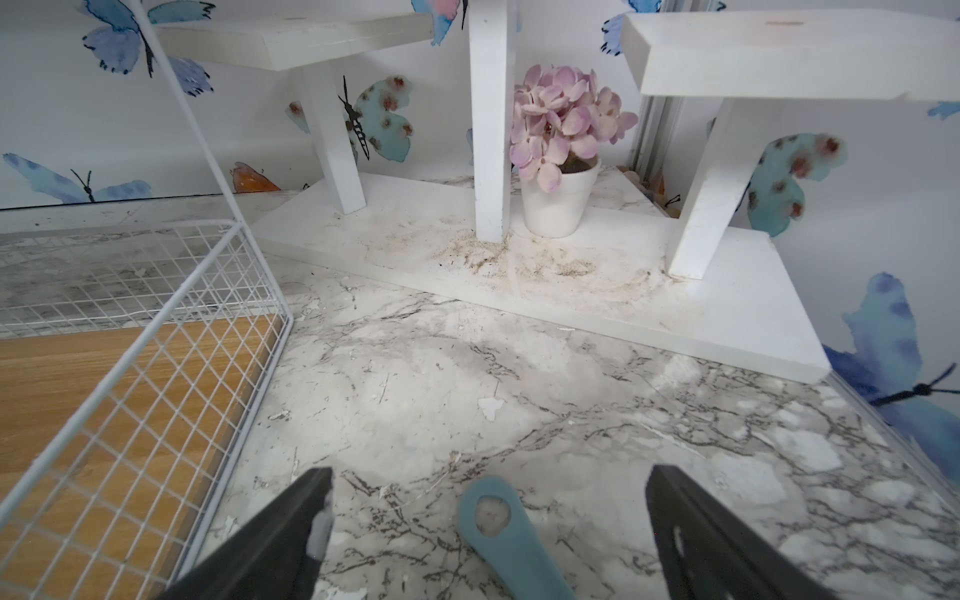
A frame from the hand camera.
EE-frame vertical error the teal handle at (503, 536)	7.1 cm down
the white stepped stand at (598, 291) left/right of gripper	right
the teal handle at (503, 536) lateral position vs fingertips	0.9 cm right
